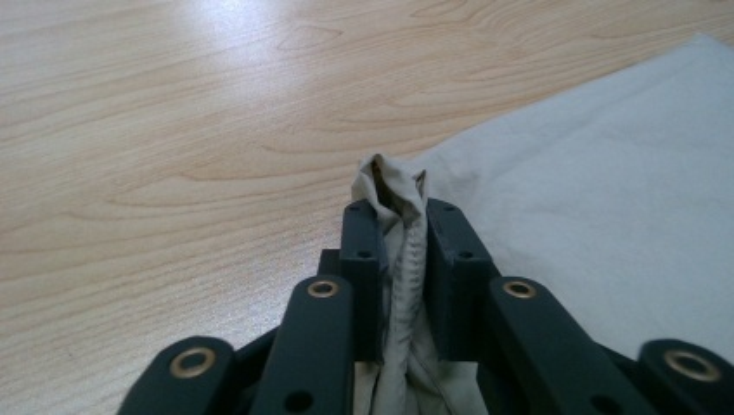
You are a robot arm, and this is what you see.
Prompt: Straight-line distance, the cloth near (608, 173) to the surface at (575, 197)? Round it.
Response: 2 cm

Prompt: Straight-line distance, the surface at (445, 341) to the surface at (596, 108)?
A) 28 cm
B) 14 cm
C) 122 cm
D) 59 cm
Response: B)

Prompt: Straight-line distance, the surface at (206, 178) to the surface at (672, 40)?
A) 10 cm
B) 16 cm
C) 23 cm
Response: C)

